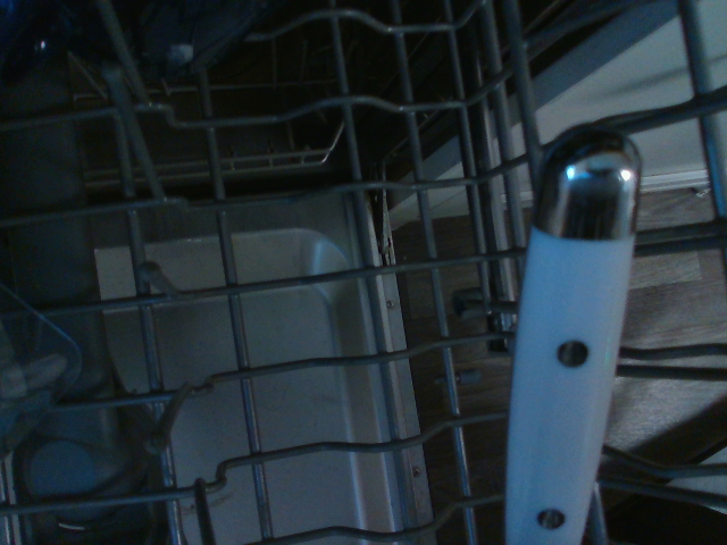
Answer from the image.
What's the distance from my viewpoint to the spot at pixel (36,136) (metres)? about 0.22m
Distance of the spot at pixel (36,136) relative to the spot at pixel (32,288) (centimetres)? about 5cm
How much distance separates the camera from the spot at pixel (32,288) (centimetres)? about 22cm
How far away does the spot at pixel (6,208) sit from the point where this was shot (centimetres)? about 22cm
